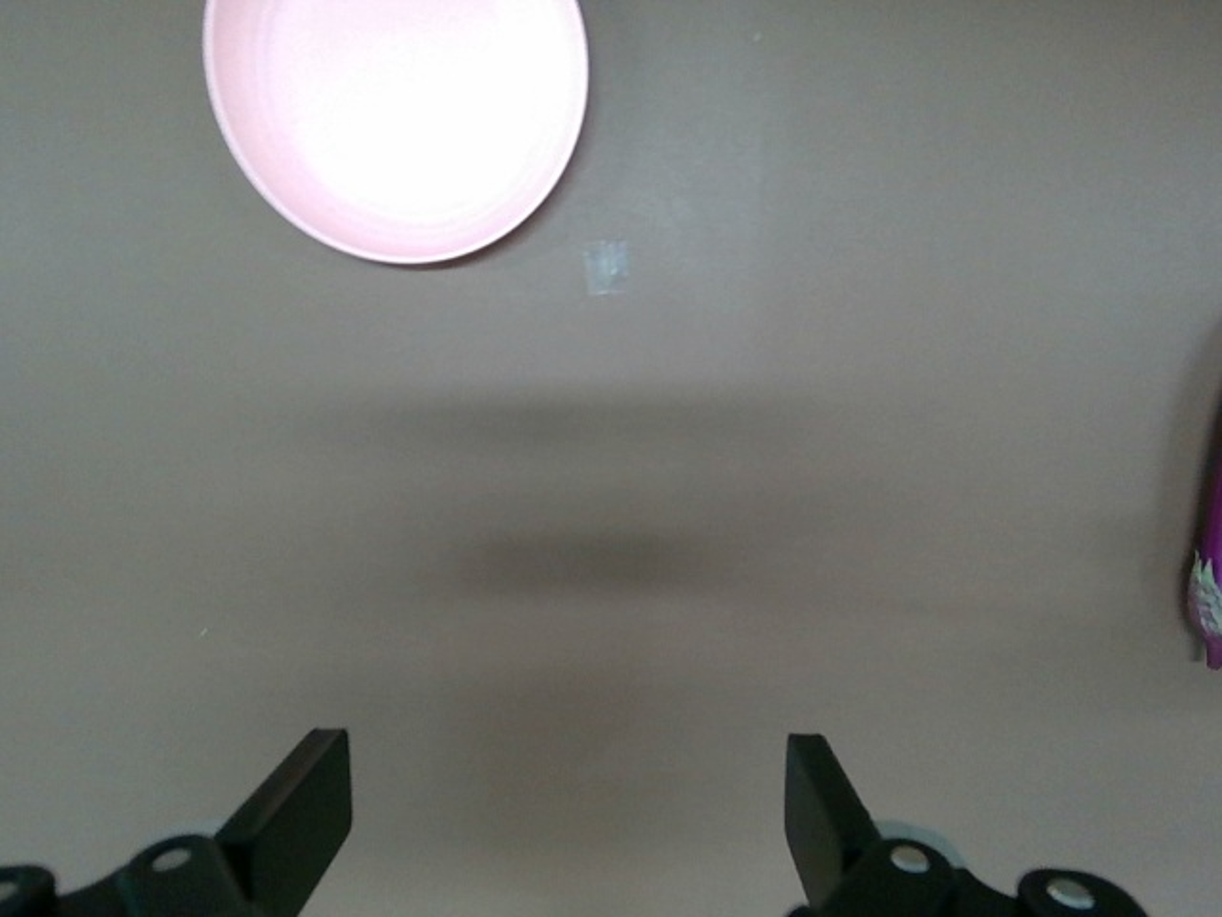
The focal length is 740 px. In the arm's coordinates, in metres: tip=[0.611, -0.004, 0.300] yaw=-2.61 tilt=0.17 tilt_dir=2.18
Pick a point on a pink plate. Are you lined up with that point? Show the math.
Pink plate: pixel (405, 128)
Going straight down, the gripper lands at: (592, 442)
Gap right in the image ≈ -0.097 m
Gap up in the image ≈ 0.181 m
Image right, in the arm's axes = (cos(yaw), sin(yaw)) = (cos(-2.61), sin(-2.61)) = (-0.862, -0.507)
Image up, in the arm's axes = (-sin(yaw), cos(yaw)) = (0.507, -0.862)
Move = gap right · image right + gap up · image up = -0.097 · (-0.862, -0.507) + 0.181 · (0.507, -0.862) = (0.175, -0.107) m
Target = tip + move = (0.611, -0.004) + (0.175, -0.107) = (0.786, -0.111) m
Distance to move = √(0.175² + (-0.107)²) = 0.205 m
Lined up (within 0.02 m)? 0.205 ≥ 0.02, so no
